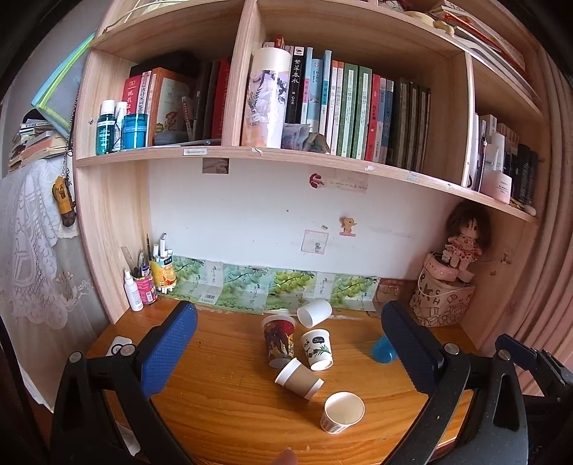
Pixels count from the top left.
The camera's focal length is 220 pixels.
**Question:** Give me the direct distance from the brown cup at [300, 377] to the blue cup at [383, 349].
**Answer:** 0.227 m

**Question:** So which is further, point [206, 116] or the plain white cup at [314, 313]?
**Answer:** the plain white cup at [314, 313]

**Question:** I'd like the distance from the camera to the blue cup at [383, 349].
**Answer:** 0.458 m

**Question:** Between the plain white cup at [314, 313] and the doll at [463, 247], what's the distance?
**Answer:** 0.509 m

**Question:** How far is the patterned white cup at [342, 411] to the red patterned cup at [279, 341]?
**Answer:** 0.213 m

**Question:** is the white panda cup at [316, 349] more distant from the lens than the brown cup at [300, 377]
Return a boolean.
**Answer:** true

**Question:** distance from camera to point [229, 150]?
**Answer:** 0.282 m

